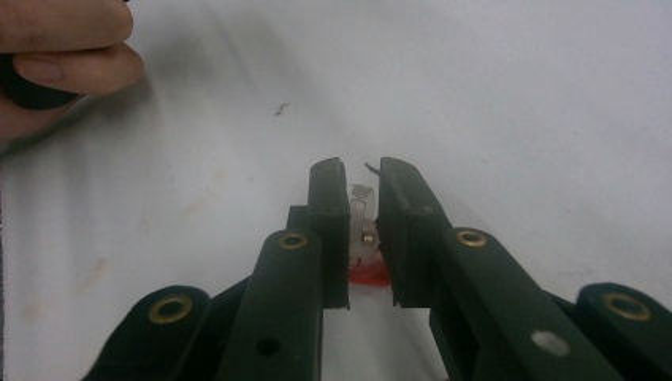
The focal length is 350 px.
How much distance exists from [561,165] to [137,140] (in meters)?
0.182

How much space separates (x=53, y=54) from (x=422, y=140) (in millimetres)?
145

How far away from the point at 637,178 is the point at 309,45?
0.150 metres

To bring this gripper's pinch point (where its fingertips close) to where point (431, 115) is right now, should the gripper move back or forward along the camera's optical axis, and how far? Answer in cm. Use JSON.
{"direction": "forward", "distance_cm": 3.2}

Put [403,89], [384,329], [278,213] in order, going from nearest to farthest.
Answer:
[384,329] < [278,213] < [403,89]

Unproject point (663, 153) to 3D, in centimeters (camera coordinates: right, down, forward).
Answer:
(11.5, -1.3, 12.0)

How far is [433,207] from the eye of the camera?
76 mm

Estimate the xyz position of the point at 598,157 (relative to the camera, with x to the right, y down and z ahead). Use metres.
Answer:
(0.094, -0.012, 0.123)

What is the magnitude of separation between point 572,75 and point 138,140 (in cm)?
19.6

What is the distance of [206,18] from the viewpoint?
207 mm

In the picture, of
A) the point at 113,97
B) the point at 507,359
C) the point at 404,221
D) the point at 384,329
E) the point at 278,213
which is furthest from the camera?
the point at 113,97

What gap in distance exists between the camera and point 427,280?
0.075 metres

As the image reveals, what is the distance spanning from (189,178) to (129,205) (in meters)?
0.027

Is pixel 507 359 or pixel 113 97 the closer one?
pixel 507 359

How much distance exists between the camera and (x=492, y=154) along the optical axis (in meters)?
0.130

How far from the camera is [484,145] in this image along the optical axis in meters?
0.133

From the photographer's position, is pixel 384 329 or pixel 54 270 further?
pixel 54 270

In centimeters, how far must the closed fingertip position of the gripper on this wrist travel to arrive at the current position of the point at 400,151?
3.7

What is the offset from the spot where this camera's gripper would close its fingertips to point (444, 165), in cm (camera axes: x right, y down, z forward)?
(3.3, -1.6, 1.8)

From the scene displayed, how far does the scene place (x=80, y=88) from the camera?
0.449 feet

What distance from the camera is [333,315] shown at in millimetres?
110

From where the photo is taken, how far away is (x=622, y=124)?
128 mm

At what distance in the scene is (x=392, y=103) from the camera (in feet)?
0.493

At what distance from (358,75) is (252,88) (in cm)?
5.2

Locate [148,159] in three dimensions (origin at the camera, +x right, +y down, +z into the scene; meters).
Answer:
(-0.085, -0.014, 0.156)

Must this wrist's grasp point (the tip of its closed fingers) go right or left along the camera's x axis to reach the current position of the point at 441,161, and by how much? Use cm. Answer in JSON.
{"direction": "right", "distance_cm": 3.2}

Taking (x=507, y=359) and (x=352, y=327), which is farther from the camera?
(x=352, y=327)
